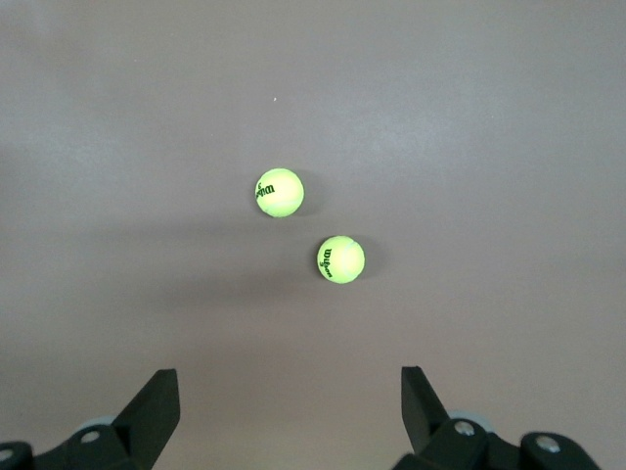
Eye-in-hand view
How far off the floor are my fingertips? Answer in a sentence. I'd estimate 0.420 meters.
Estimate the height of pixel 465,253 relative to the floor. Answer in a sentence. It's 0.000 meters up.
